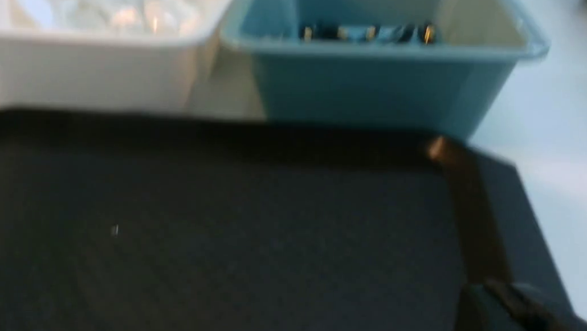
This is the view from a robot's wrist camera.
For this image, is the spot at (391, 142) less than 0.2 metres away from the camera? True or false?

false

What is the distance between the camera and the spot at (237, 92) in meters? Round it.

about 0.48 metres

Which is at a greater distance from the camera, the spot at (392, 87) or the spot at (309, 289)?

the spot at (392, 87)

When you look at this photo, can you tell me which of the two, the spot at (129, 311) or the spot at (131, 26), is positioned farther away from the camera that took it?

the spot at (131, 26)

